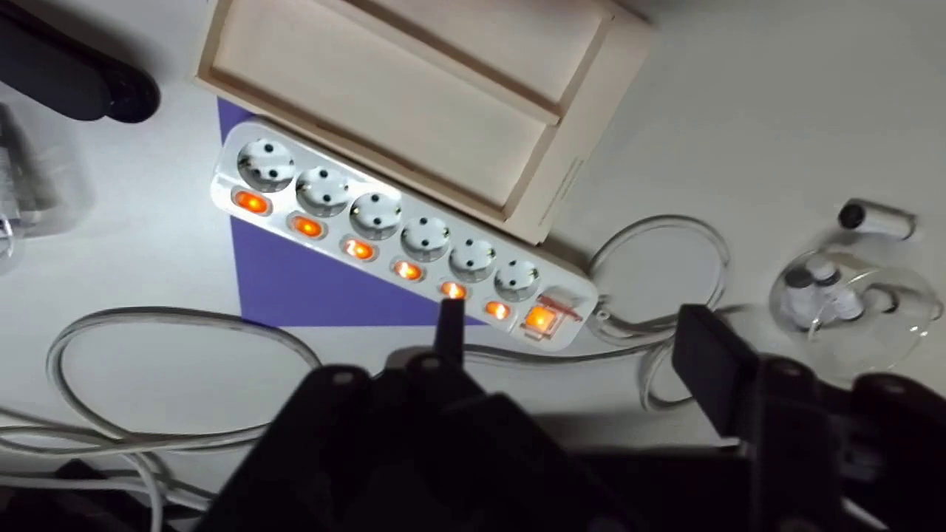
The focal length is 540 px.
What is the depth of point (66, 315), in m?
0.450
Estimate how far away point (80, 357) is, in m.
0.465
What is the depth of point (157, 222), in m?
0.430
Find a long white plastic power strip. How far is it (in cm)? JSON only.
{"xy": [287, 185], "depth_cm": 39.6}
